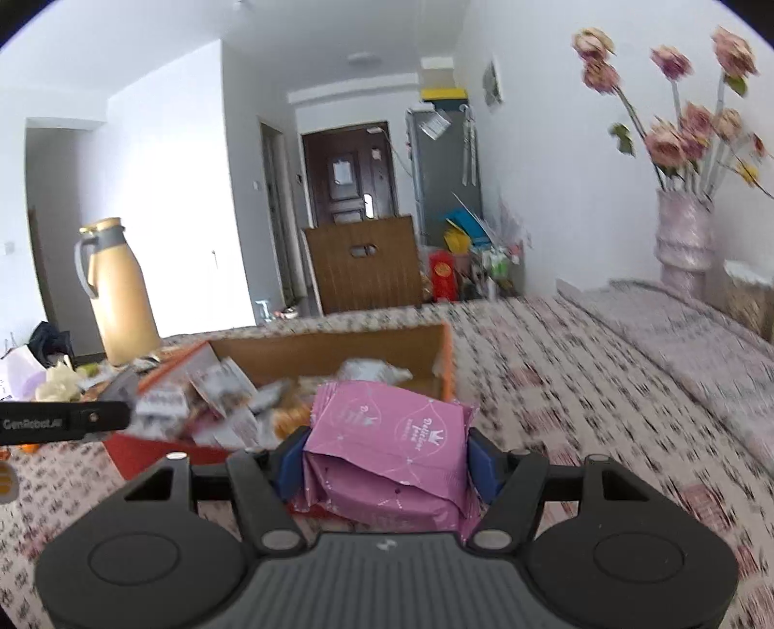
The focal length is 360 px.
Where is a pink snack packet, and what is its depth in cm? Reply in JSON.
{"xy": [385, 453], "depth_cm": 11.7}
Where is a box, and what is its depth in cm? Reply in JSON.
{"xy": [420, 350], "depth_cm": 42.4}
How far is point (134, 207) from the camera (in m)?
2.456
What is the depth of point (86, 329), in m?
2.894
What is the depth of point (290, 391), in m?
0.442
